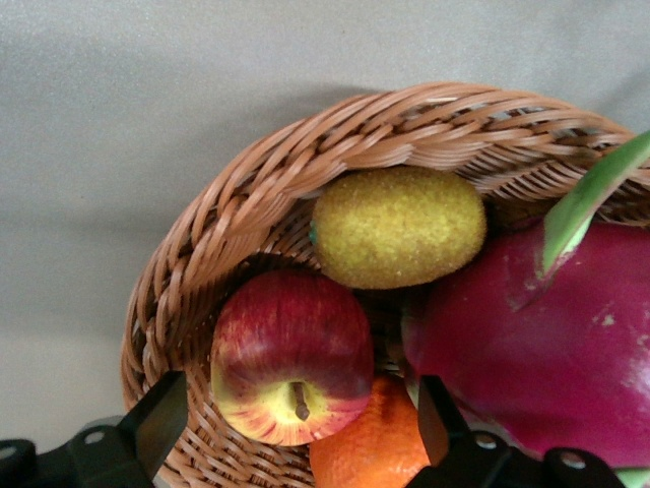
Work out how far the apple seen at 293,356 is from the dragon fruit seen at 537,341.
Answer: Roughly 8.2 cm.
Work out how far the spot at 473,317 is from the fuzzy yellow-green fruit seen at 397,226.
Answer: Roughly 4.4 cm.
Work out how far the spot at 423,117 is from the spot at 594,252.
Answer: Roughly 7.3 cm.
Work out how far the spot at 364,151 is from the spot at 618,45.
Answer: Roughly 14.6 cm.
Work out how far the spot at 388,129 is from the spot at 554,322.
Answer: Roughly 8.0 cm.
Tell me the distance from the viewpoint to the spot at 618,45.
Answer: Roughly 18.0 cm.
Give the depth of the apple seen at 293,356 relative to the camera.
Answer: Roughly 14.3 cm.
